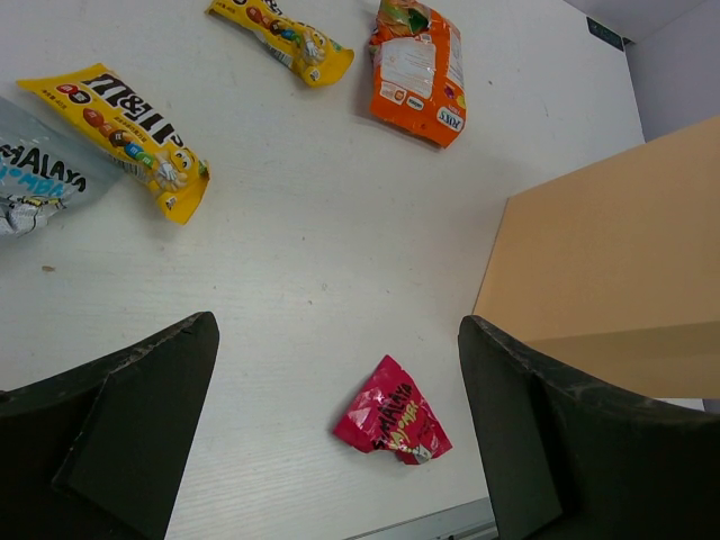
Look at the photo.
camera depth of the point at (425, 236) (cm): 45.6
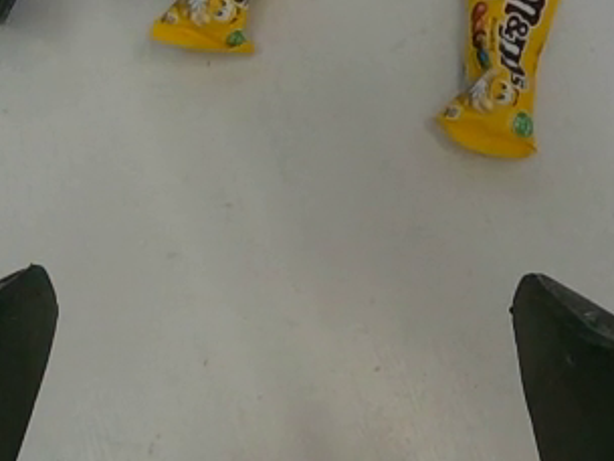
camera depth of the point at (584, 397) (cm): 11.3
